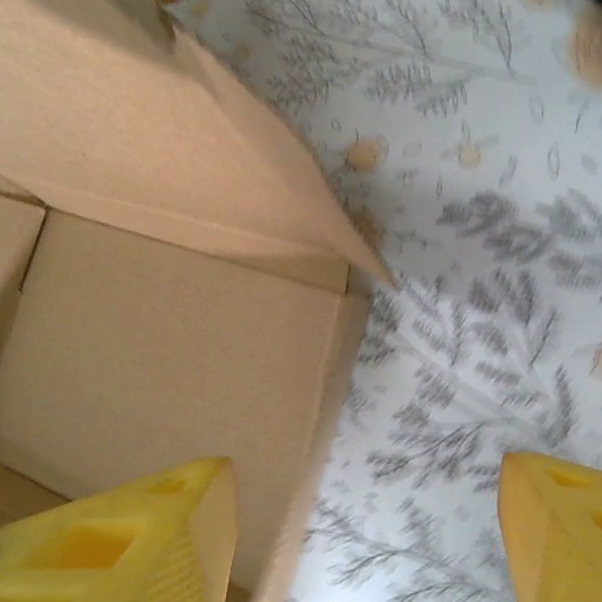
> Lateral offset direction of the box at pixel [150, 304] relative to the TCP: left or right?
Left, judging by the image.
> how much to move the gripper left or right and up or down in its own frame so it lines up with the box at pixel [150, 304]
It's 0.106 m to the left and 0.064 m down in the gripper's frame.
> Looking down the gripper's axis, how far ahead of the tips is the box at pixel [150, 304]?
0.179 m.
